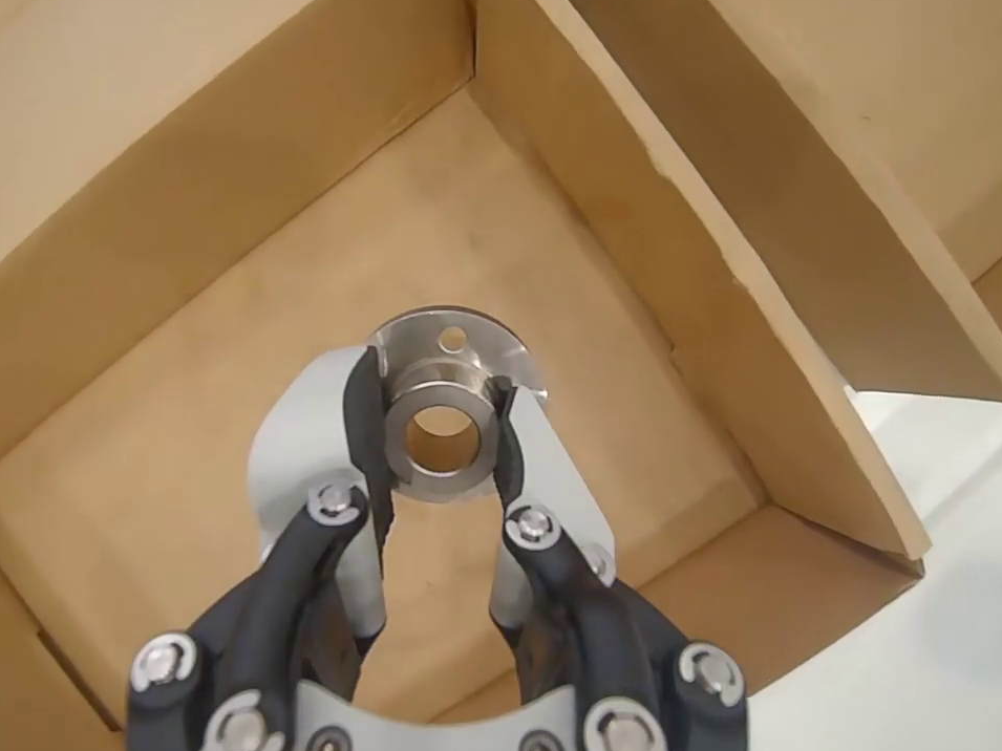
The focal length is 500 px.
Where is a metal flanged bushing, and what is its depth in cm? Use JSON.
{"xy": [444, 359], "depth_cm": 13.4}
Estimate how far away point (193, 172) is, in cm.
15.9
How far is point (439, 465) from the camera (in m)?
0.14
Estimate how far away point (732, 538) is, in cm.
19.0
